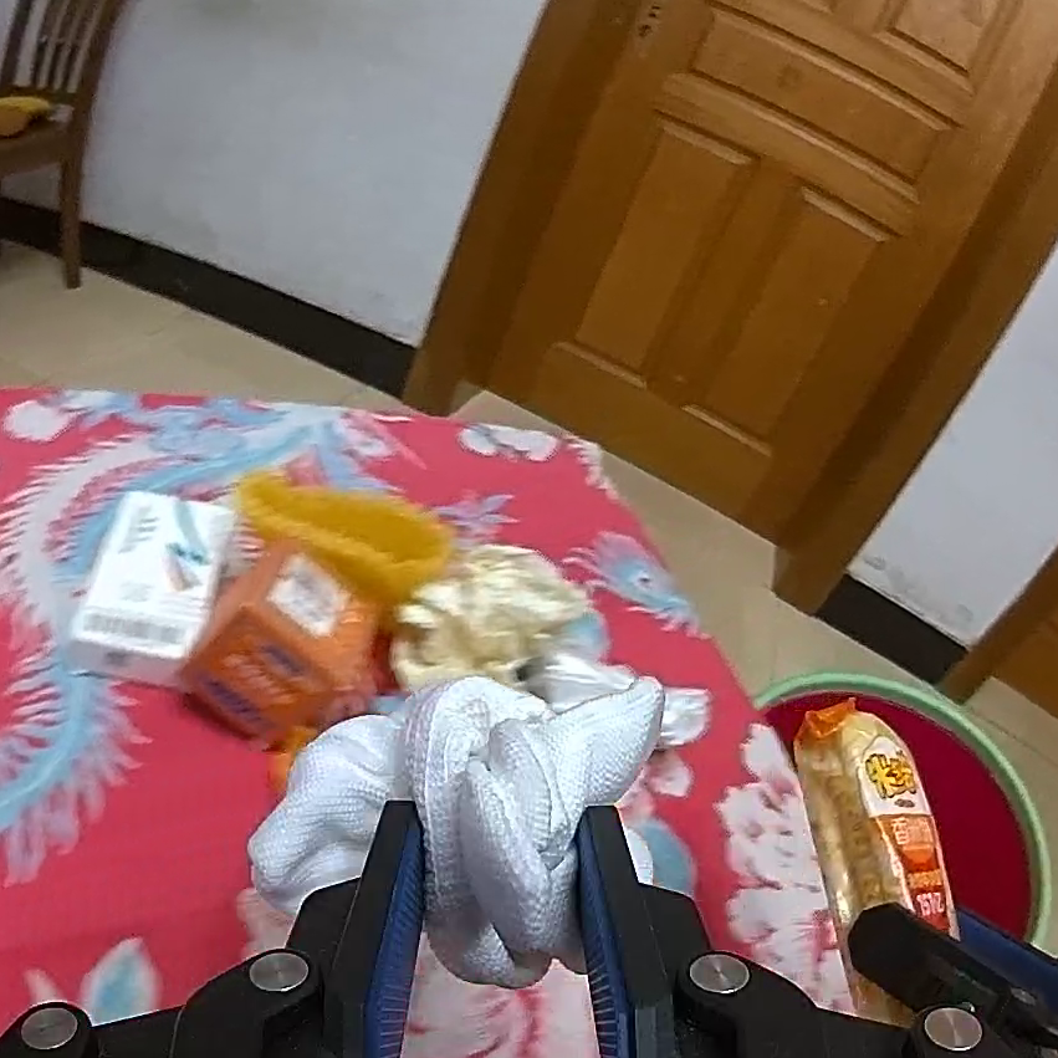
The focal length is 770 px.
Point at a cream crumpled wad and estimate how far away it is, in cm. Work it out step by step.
Pixel: (487, 608)
Opposite edges: (431, 580), (522, 666)
Size in the image = √((522 - 431)² + (666 - 580)²) = 125 px
Physical size ≈ 4.5 cm
Distance from the camera = focal length × physical size / size in the image = 770 × 4.5 / 125 = 27.7 cm
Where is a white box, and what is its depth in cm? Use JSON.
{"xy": [152, 586], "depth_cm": 27.2}
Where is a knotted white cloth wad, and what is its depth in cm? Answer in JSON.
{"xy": [514, 770], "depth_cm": 11.2}
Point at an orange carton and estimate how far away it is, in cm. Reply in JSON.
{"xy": [276, 639], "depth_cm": 23.0}
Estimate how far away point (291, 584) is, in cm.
24.1
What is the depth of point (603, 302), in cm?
152.5
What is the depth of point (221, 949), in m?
0.207
